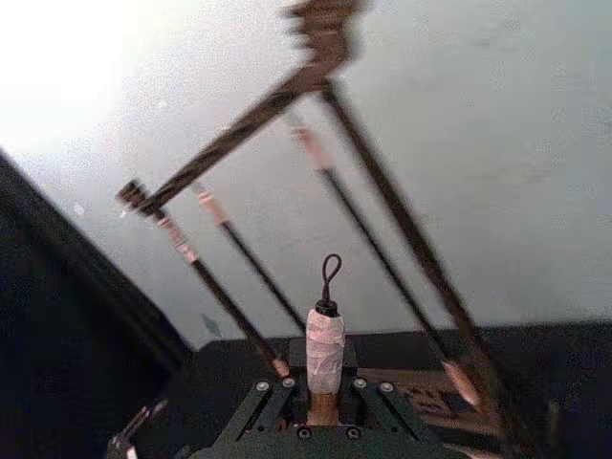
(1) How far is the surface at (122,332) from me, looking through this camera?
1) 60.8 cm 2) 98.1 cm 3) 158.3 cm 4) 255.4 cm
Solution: 2)
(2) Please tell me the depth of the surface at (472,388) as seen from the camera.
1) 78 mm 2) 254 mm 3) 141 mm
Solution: 2)
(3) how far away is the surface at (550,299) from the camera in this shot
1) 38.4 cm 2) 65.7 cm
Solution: 1)
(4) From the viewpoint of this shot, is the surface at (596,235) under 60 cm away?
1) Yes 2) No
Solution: 1)
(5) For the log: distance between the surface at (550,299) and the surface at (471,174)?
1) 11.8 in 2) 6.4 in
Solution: 2)
